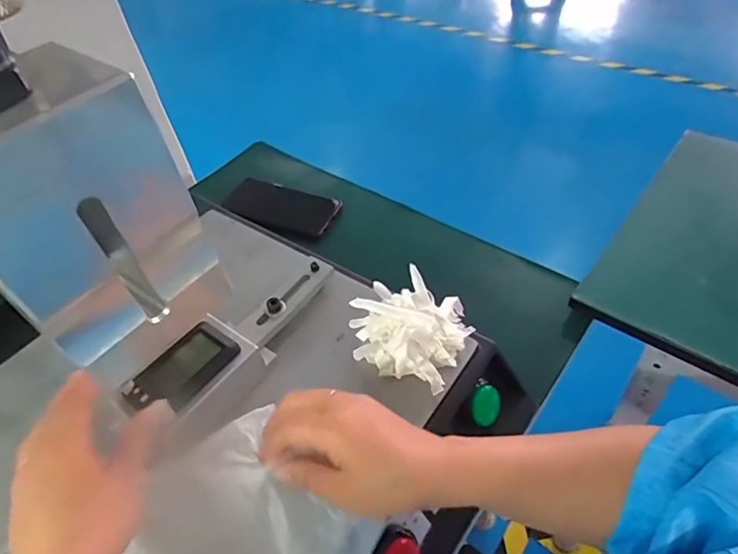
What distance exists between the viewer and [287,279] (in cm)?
49.1

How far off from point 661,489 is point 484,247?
1.194 ft

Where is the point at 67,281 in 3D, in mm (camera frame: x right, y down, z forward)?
(-153, 2, 267)

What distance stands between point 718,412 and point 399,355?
222 mm

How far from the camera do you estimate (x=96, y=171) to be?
253 millimetres

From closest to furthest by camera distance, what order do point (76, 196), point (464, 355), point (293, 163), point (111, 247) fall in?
point (76, 196), point (111, 247), point (464, 355), point (293, 163)

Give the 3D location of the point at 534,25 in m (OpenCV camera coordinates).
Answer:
(0.809, -1.224, 2.399)

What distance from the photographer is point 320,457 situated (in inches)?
13.22

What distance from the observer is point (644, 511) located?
0.315 metres

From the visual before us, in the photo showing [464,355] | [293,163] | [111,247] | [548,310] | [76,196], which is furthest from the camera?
[293,163]

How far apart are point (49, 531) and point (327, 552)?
160 mm

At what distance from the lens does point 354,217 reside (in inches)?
26.99

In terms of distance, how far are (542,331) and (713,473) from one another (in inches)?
11.99

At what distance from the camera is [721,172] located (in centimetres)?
64.2

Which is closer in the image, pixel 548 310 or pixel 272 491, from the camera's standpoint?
pixel 272 491

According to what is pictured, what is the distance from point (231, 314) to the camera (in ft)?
1.529

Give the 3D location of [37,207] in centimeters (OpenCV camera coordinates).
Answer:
(-15.0, -3.2, 23.8)

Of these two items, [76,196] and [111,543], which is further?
[111,543]

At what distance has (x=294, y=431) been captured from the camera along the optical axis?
34.5cm

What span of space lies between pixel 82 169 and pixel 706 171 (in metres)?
0.707

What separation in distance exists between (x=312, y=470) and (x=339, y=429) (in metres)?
0.035

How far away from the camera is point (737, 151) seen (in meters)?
0.659
